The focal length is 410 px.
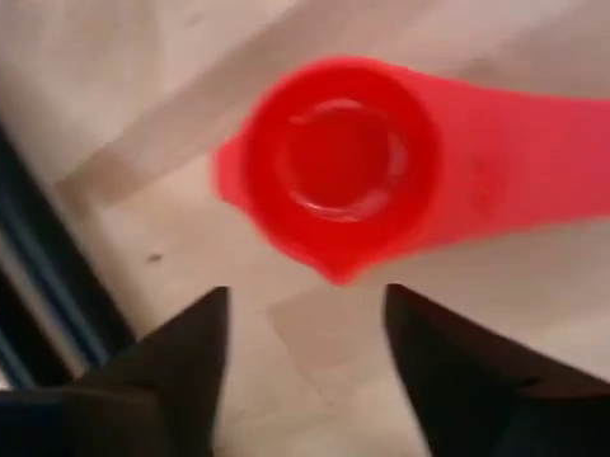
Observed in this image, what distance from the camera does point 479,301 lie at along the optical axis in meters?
0.16

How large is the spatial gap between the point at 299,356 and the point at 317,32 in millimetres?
130

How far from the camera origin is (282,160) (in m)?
0.15

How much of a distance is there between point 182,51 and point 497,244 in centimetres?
13.5

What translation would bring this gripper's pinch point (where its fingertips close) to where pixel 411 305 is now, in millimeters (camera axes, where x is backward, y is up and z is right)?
(19, 4, 22)

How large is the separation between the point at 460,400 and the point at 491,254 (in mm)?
91

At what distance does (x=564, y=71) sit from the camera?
0.13 m

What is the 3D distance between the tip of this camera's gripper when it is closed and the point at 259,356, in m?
0.09

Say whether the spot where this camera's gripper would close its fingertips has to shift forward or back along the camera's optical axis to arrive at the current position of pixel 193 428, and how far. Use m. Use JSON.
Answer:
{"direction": "back", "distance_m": 0.039}

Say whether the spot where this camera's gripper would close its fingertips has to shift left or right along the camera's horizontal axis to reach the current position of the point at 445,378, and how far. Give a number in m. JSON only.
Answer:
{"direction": "right", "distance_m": 0.025}

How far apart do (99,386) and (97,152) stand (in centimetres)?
14.4

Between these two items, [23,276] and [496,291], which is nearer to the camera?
[496,291]

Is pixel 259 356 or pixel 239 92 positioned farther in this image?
pixel 259 356

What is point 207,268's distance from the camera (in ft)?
0.59

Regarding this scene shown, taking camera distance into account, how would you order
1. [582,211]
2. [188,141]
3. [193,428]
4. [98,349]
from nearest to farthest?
[193,428]
[582,211]
[188,141]
[98,349]

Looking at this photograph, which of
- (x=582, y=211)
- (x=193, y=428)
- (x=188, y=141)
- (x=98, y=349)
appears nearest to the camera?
(x=193, y=428)

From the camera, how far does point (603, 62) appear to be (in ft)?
0.42

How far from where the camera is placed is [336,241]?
148 millimetres

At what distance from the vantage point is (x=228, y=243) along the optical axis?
0.17 meters

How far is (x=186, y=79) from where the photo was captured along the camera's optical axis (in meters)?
0.15

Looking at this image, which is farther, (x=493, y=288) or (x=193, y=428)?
(x=493, y=288)

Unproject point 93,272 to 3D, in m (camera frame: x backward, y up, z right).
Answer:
(-0.194, -0.022, -0.104)

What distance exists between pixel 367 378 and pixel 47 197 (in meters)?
0.17

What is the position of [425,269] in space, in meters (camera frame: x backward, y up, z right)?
(-0.158, -0.016, 0.045)

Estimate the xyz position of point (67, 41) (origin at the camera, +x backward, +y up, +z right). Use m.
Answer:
(-0.160, 0.077, -0.097)

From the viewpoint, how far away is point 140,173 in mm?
171

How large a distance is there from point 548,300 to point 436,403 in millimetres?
96
